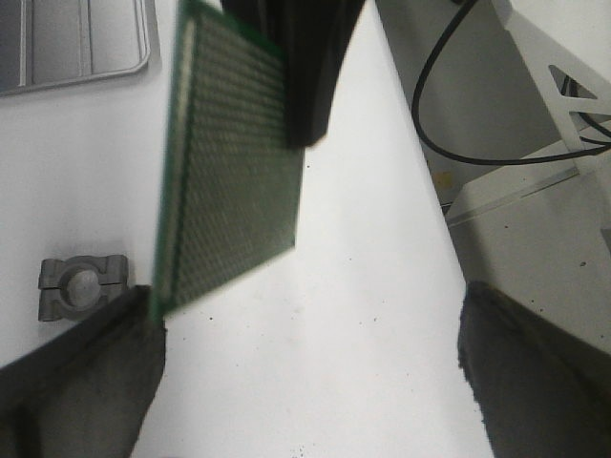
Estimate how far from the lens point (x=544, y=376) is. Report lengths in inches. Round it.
It's roughly 3in from the lens.
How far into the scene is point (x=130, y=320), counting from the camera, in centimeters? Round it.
Estimated at 9cm.
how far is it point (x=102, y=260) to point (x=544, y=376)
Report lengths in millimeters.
Close to 281mm.
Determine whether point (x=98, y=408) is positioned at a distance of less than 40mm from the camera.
Nope.
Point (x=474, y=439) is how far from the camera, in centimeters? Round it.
I'd say 27cm.
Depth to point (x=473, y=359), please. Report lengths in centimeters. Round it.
10cm from the camera.
